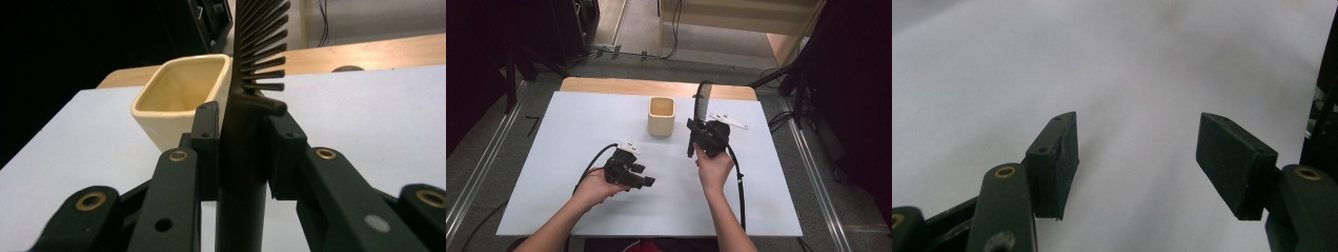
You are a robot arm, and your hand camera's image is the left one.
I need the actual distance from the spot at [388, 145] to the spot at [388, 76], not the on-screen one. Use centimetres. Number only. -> 10.8
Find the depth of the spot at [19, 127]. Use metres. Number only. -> 0.963
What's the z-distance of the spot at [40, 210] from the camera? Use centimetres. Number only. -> 30.8
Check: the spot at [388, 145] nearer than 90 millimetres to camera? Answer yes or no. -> No
